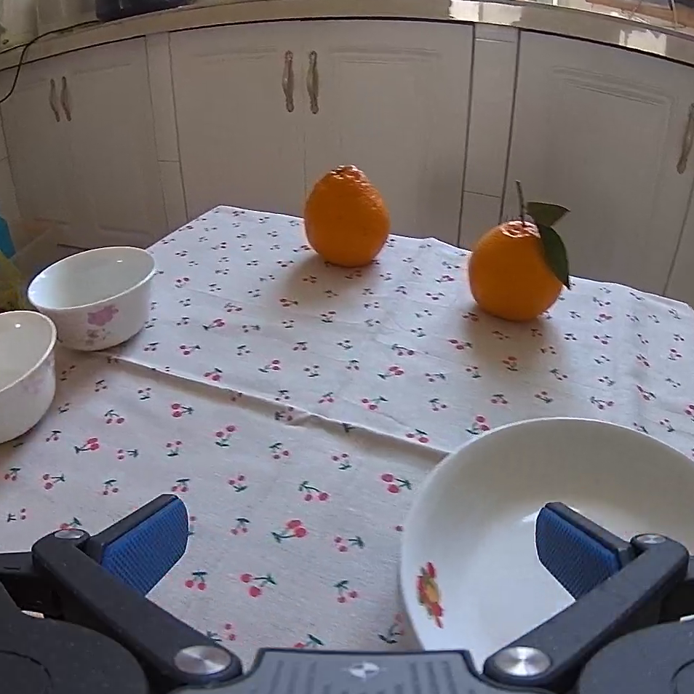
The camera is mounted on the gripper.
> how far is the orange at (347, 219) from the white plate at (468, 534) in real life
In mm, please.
Looks like 311mm.
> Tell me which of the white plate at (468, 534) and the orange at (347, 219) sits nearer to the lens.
The white plate is nearer.
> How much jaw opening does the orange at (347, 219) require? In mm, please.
Roughly 79mm.
